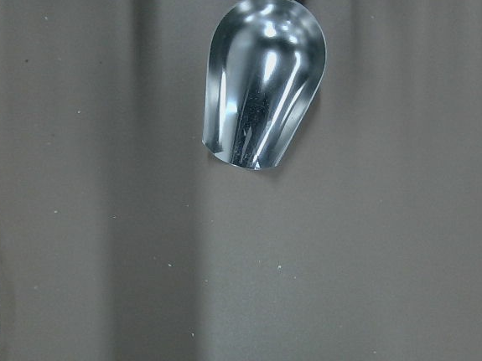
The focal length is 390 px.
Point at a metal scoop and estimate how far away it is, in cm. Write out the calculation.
Location: (260, 85)
Edge pixels: (208, 57), (324, 68)
Size in the image = √((324 − 208)² + (68 − 57)²) = 117 px
Real size ≈ 9.8 cm
Depth = focal length × real size / size in the image = 390 × 9.8 / 117 = 32.7 cm
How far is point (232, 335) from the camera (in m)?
0.366
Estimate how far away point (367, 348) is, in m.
0.366
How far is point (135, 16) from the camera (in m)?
0.360
